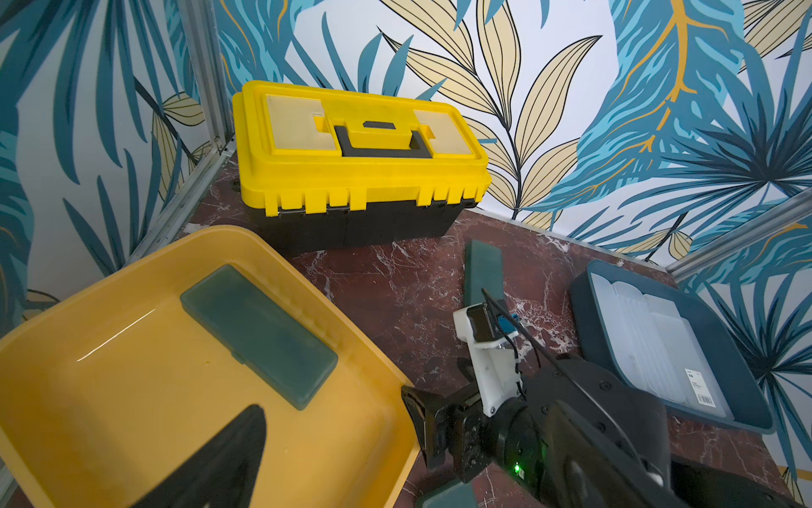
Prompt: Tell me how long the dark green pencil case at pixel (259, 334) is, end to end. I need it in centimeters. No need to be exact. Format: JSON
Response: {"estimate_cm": 20}

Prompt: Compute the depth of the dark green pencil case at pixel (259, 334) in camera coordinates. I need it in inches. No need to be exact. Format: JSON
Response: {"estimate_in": 14}

